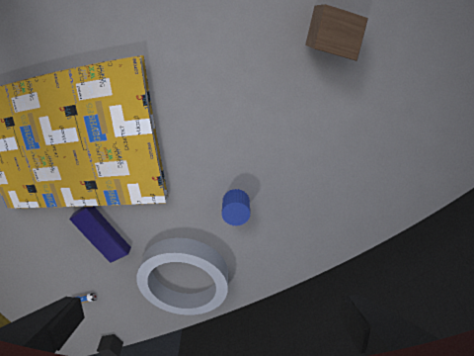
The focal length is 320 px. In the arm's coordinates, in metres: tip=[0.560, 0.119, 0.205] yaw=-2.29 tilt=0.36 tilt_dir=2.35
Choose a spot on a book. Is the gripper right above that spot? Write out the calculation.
Book: pixel (73, 137)
Going straight down, the gripper lands at: (225, 135)
Error right in the image ≈ -0.137 m
Error up in the image ≈ 0.009 m
Image right, in the arm's axes = (cos(yaw), sin(yaw)) = (cos(-2.29), sin(-2.29)) = (-0.659, -0.752)
Image up, in the arm's axes = (-sin(yaw), cos(yaw)) = (0.752, -0.659)
Move = error right · image right + error up · image up = -0.137 · (-0.659, -0.752) + 0.009 · (0.752, -0.659) = (0.097, 0.097) m
Target = tip + move = (0.560, 0.119) + (0.097, 0.097) = (0.657, 0.216) m
Distance to move = √(0.097² + 0.097²) = 0.137 m
Lined up (within 0.02 m)? 0.137 ≥ 0.02, so no
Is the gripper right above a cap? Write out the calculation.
Cap: pixel (235, 207)
Going straight down, the gripper lands at: (225, 135)
Error right in the image ≈ 0.007 m
Error up in the image ≈ -0.058 m
Image right, in the arm's axes = (cos(yaw), sin(yaw)) = (cos(-2.29), sin(-2.29)) = (-0.659, -0.752)
Image up, in the arm's axes = (-sin(yaw), cos(yaw)) = (0.752, -0.659)
Move = error right · image right + error up · image up = 0.007 · (-0.659, -0.752) + (-0.058) · (0.752, -0.659) = (-0.048, 0.033) m
Target = tip + move = (0.560, 0.119) + (-0.048, 0.033) = (0.512, 0.152) m
Distance to move = √((-0.048)² + 0.033²) = 0.058 m
Lined up (within 0.02 m)? 0.058 ≥ 0.02, so no
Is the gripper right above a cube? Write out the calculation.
Cube: pixel (336, 32)
Going straight down, the gripper lands at: (225, 135)
Error right in the image ≈ 0.082 m
Error up in the image ≈ 0.090 m
Image right, in the arm's axes = (cos(yaw), sin(yaw)) = (cos(-2.29), sin(-2.29)) = (-0.659, -0.752)
Image up, in the arm's axes = (-sin(yaw), cos(yaw)) = (0.752, -0.659)
Move = error right · image right + error up · image up = 0.082 · (-0.659, -0.752) + 0.090 · (0.752, -0.659) = (0.014, -0.121) m
Target = tip + move = (0.560, 0.119) + (0.014, -0.121) = (0.574, -0.002) m
Distance to move = √(0.014² + (-0.121)²) = 0.122 m
Lined up (within 0.02 m)? 0.122 ≥ 0.02, so no
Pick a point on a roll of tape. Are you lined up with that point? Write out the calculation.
Roll of tape: pixel (186, 254)
Going straight down, the gripper lands at: (225, 135)
Error right in the image ≈ -0.043 m
Error up in the image ≈ -0.113 m
Image right, in the arm's axes = (cos(yaw), sin(yaw)) = (cos(-2.29), sin(-2.29)) = (-0.659, -0.752)
Image up, in the arm's axes = (-sin(yaw), cos(yaw)) = (0.752, -0.659)
Move = error right · image right + error up · image up = -0.043 · (-0.659, -0.752) + (-0.113) · (0.752, -0.659) = (-0.057, 0.107) m
Target = tip + move = (0.560, 0.119) + (-0.057, 0.107) = (0.503, 0.226) m
Distance to move = √((-0.057)² + 0.107²) = 0.121 m
Lined up (within 0.02 m)? 0.121 ≥ 0.02, so no
